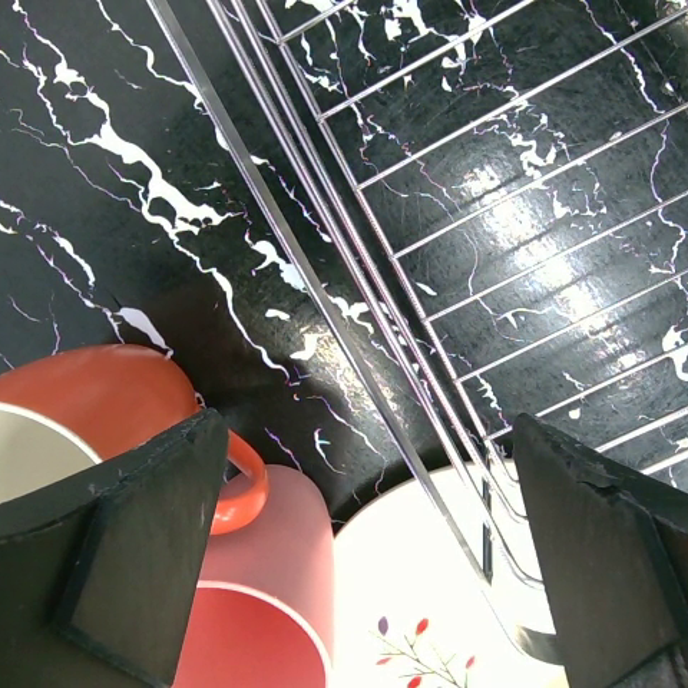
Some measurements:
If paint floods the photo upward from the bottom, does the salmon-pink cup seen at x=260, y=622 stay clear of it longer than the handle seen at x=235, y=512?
no

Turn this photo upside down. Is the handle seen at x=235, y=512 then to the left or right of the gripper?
right

